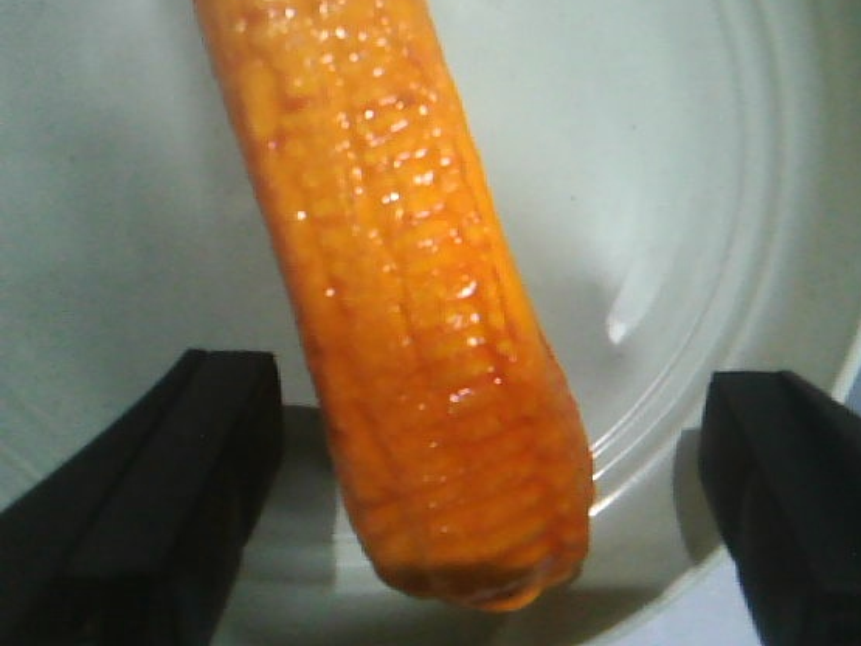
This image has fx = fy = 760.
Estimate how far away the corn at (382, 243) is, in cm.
11.0
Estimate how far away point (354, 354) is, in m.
0.107
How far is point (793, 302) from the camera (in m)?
0.150
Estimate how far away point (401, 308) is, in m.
0.107
